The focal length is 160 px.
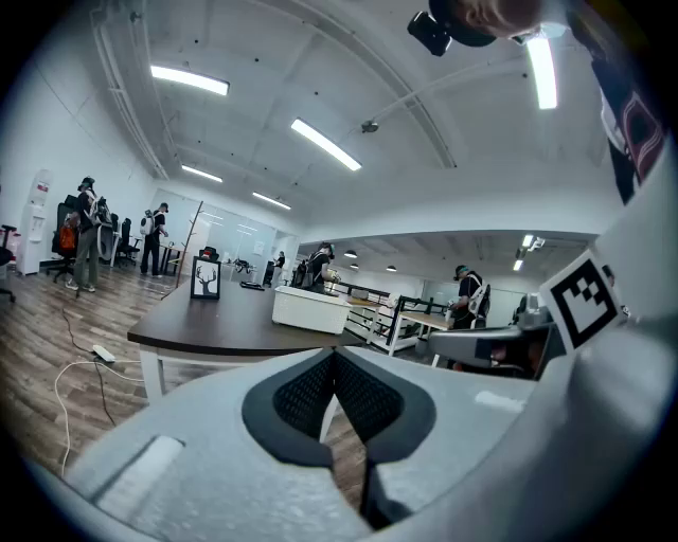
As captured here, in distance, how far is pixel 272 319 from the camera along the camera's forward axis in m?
0.66

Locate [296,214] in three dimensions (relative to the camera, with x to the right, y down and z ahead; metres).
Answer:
(-1.486, -2.064, 5.856)

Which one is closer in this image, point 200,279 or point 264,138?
point 200,279

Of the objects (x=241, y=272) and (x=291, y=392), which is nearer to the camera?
(x=291, y=392)

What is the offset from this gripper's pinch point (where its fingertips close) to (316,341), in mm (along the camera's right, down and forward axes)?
(-81, 228, 473)

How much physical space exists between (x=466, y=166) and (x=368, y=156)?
1.92m

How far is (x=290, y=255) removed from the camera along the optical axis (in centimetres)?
580.2

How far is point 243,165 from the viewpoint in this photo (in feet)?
12.78

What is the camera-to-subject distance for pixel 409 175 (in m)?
2.95

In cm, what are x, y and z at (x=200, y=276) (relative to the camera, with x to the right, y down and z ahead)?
(-66.6, 4.2, 66.1)

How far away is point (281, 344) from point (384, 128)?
131.48 inches

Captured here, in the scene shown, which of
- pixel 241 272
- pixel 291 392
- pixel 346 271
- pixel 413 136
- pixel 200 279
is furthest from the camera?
pixel 346 271

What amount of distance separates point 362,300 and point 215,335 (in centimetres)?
275.5

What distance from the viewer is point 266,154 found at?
11.411 ft

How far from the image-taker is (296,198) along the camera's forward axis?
5.52 m

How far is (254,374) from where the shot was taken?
67mm

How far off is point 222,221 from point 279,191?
2.15 m

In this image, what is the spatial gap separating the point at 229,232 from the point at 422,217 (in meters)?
5.37

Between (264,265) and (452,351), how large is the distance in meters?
5.78

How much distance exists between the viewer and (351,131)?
2.40 m

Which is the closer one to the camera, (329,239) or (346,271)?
(329,239)

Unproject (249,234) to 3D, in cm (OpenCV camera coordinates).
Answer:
(-288.2, -114.4, 498.2)

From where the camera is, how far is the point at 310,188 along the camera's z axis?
15.520 feet

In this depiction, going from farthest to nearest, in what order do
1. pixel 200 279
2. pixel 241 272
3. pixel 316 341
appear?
1. pixel 241 272
2. pixel 200 279
3. pixel 316 341

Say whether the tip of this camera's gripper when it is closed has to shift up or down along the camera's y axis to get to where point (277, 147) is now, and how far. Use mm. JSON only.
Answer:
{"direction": "up", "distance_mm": 2984}

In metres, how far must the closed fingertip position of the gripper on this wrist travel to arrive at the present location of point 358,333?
3.39

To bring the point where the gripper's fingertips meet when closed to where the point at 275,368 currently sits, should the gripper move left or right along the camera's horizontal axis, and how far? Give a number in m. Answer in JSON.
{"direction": "left", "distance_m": 0.039}
